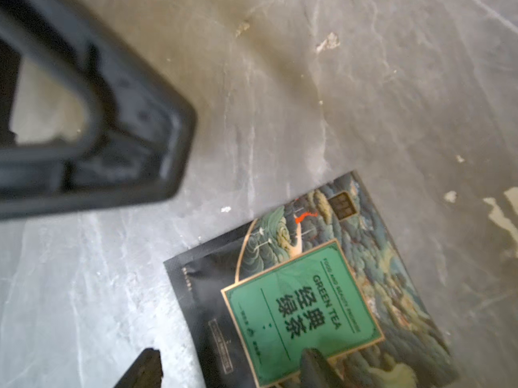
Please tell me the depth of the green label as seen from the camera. 11.2 cm
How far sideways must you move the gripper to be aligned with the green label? 3.0 cm right
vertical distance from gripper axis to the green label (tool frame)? 0.4 cm up
